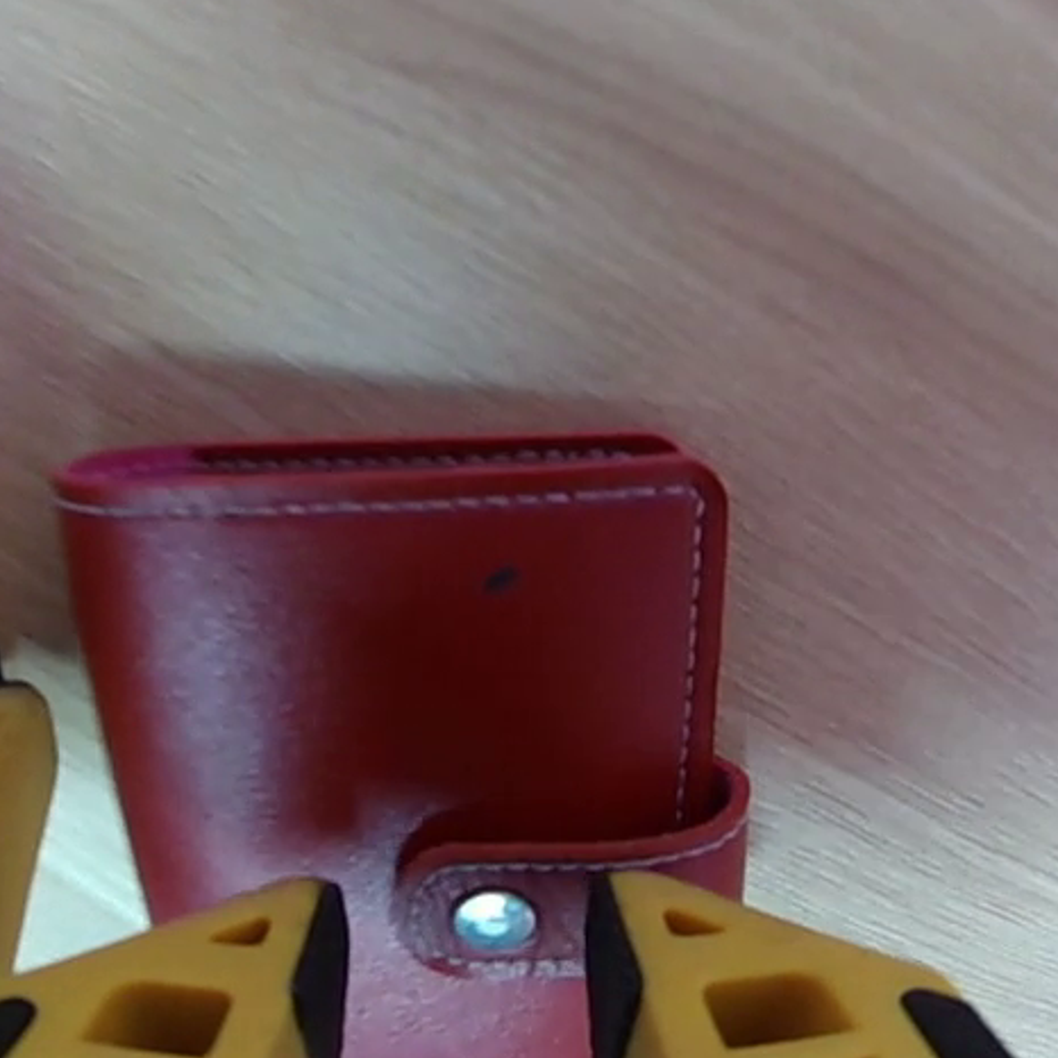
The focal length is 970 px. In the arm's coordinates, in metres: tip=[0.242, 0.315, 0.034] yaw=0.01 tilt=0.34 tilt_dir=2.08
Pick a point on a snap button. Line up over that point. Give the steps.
Snap button: pixel (493, 918)
Spot straight below the gripper: (494, 872)
Offset right in the picture ≈ 0.000 m
Offset up in the picture ≈ -0.007 m
Picture right, in the arm's axes = (cos(yaw), sin(yaw)) = (cos(0.01), sin(0.01)) = (1.000, 0.010)
Picture up, in the arm's axes = (-sin(yaw), cos(yaw)) = (-0.010, 1.000)
Move = offset right · picture right + offset up · picture up = 0.000 · (1.000, 0.010) + (-0.007) · (-0.010, 1.000) = (0.000, -0.007) m
Goal = tip + move = (0.242, 0.315) + (0.000, -0.007) = (0.242, 0.308) m
Distance to move = √(0.000² + (-0.007)²) = 0.007 m
Lined up already (within 0.02 m)? 0.007 < 0.02, so yes
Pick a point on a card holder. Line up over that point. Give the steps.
Card holder: pixel (402, 639)
Spot straight below the gripper: (494, 872)
Offset right in the picture ≈ -0.011 m
Offset up in the picture ≈ 0.026 m
Picture right, in the arm's axes = (cos(yaw), sin(yaw)) = (cos(0.01), sin(0.01)) = (1.000, 0.010)
Picture up, in the arm's axes = (-sin(yaw), cos(yaw)) = (-0.010, 1.000)
Move = offset right · picture right + offset up · picture up = -0.011 · (1.000, 0.010) + 0.026 · (-0.010, 1.000) = (-0.011, 0.026) m
Goal = tip + move = (0.242, 0.315) + (-0.011, 0.026) = (0.231, 0.341) m
Distance to move = √((-0.011)² + 0.026²) = 0.028 m
Lined up already (within 0.02 m)? 0.028 ≥ 0.02, so no
